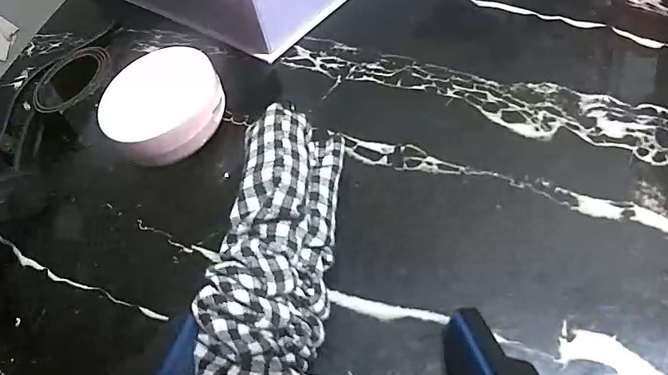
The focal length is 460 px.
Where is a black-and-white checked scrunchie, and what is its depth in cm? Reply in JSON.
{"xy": [259, 310], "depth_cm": 11.4}
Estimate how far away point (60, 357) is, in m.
0.140
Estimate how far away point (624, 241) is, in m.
0.129
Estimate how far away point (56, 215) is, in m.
0.174
